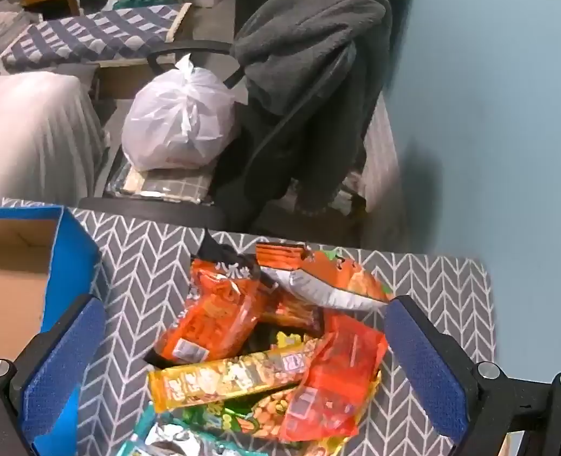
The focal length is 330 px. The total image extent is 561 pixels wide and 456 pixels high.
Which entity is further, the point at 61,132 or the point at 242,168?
the point at 61,132

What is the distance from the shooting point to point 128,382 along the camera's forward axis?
352mm

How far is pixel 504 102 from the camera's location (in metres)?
0.43

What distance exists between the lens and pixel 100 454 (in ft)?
0.98

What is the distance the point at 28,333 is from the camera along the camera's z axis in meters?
0.35

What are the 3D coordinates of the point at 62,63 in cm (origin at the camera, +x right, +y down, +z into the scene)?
(-108.5, -82.3, 127.4)

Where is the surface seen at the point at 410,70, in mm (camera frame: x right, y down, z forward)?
(379, -435, 822)

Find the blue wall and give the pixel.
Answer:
[558, 124]

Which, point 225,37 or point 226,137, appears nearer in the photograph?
point 226,137

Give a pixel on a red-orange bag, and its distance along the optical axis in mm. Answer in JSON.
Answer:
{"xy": [336, 384], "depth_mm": 295}

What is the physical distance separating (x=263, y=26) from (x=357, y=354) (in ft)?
1.68

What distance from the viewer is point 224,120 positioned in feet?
2.34

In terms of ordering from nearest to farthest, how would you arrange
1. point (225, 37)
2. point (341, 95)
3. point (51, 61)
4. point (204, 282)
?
point (204, 282) < point (341, 95) < point (51, 61) < point (225, 37)

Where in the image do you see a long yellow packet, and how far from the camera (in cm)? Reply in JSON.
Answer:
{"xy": [228, 379], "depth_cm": 29.1}

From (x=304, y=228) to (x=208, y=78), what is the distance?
0.63 metres

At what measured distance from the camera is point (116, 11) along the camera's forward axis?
142.8 cm

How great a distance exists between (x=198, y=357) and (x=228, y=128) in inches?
21.77

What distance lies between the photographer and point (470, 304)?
43.9 centimetres

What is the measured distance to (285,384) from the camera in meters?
0.30

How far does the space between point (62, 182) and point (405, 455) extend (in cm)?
129.4
